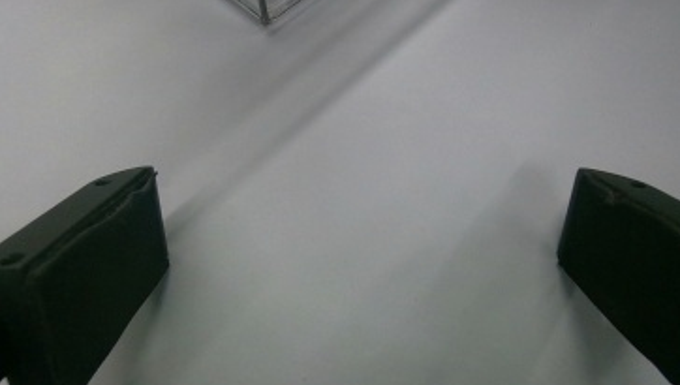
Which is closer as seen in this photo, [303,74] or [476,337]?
[476,337]

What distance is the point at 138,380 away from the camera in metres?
0.087

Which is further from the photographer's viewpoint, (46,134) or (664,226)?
(46,134)

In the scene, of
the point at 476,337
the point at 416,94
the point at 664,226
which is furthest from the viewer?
the point at 416,94

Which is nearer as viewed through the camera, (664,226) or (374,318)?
(664,226)

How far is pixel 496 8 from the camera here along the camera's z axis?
130mm

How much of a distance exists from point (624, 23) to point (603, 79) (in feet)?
0.083

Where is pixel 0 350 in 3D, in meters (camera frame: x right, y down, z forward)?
(-0.046, 0.021, 0.054)

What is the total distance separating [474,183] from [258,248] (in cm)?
5.8

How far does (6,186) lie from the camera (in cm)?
10.3

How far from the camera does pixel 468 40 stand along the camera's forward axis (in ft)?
0.409

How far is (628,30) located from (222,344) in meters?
0.150

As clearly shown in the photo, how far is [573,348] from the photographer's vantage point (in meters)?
0.092

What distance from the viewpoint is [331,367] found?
0.089 m

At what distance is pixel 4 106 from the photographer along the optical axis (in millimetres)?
112

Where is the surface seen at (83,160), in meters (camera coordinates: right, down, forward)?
(-0.068, -0.008, 0.106)

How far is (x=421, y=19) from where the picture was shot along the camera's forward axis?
0.127 metres

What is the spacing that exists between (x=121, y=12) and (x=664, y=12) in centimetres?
17.4

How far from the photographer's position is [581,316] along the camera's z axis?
95mm

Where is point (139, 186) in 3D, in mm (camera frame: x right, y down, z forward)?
(-38, -1, 76)

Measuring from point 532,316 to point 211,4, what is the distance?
0.127 meters

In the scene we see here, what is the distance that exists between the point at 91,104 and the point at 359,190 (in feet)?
0.259

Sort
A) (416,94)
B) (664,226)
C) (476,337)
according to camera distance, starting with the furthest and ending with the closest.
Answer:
(416,94) > (476,337) > (664,226)
